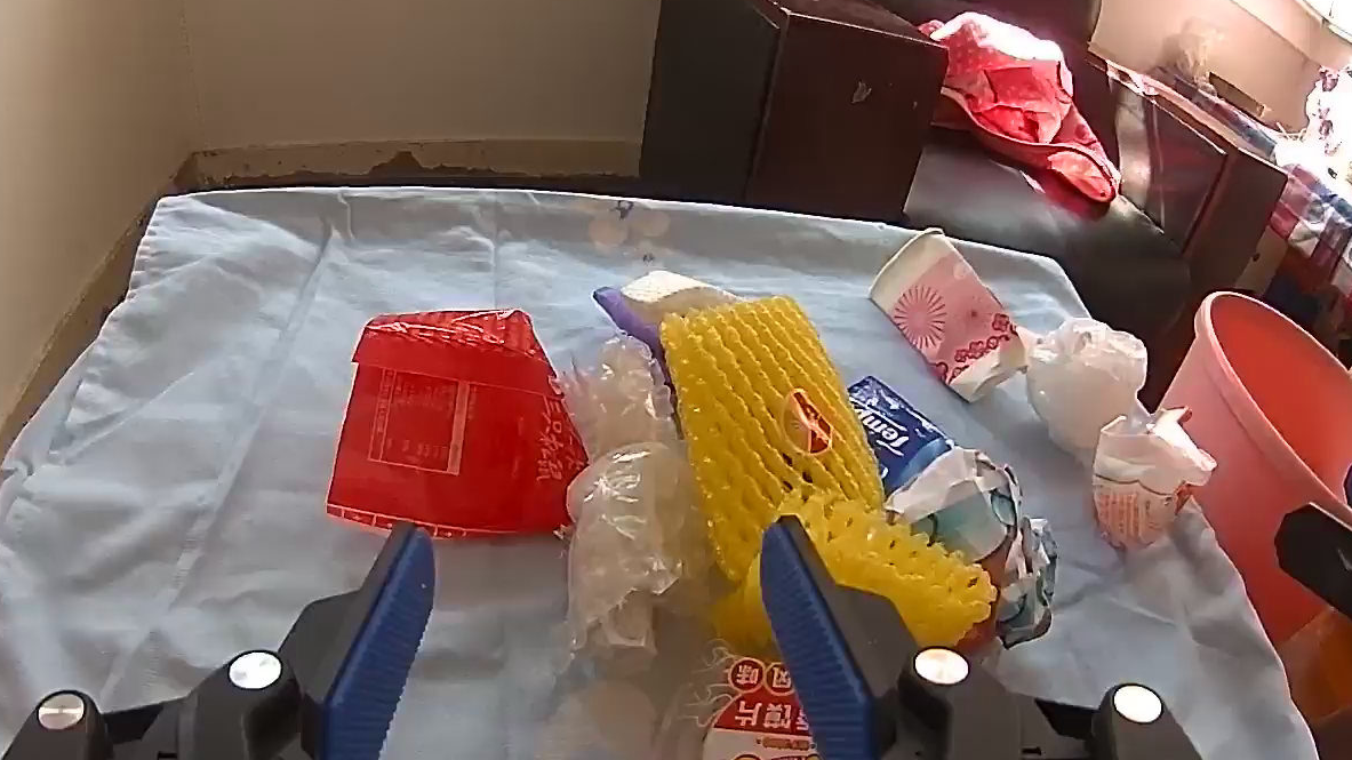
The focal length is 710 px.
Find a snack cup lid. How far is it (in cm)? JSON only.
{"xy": [757, 759], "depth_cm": 14.1}
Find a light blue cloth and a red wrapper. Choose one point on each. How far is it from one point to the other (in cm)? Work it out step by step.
Light blue cloth: pixel (174, 496), depth ≈ 21.3 cm
Red wrapper: pixel (448, 428), depth ≈ 22.2 cm
Gap in the image plane ≈ 10.5 cm
Depth gap = 22.2 - 21.3 = 0.9 cm
Straight-line distance = √(gap in the image plane² + depth gap²) = √(10.5² + 0.9²) = 10.5 cm
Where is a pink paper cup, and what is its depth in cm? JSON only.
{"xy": [945, 305], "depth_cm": 30.4}
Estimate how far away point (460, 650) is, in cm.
18.9
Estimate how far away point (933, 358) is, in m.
0.308
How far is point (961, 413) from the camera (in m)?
0.290
